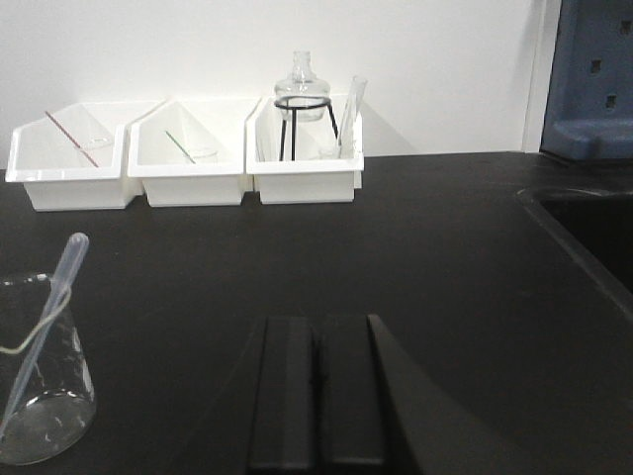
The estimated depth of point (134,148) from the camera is 64.7 centimeters.
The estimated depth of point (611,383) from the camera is 34.2 centimeters.
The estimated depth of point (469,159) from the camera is 81.7 centimeters.
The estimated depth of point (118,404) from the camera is 34.4 centimeters.
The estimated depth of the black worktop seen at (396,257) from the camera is 52.0 centimeters.
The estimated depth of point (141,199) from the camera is 71.0 centimeters.
